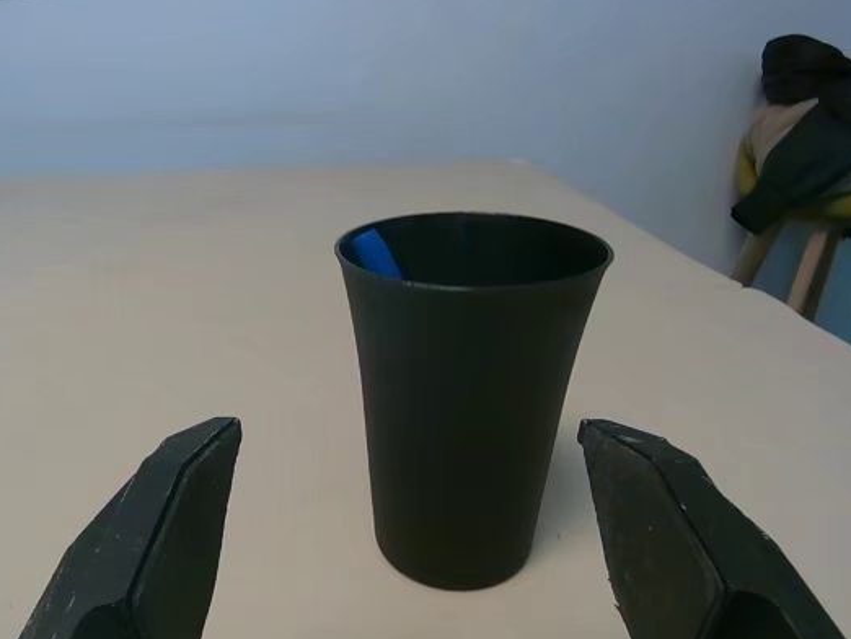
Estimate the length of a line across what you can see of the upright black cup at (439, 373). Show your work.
Physical span: about 13.2 cm
Edges: (388, 558), (485, 214)
Span in the image = sqrt((485 - 388)^2 + (558 - 214)^2) = 357 px
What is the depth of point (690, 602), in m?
0.084
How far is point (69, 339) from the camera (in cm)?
43.3
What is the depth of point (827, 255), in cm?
135.7
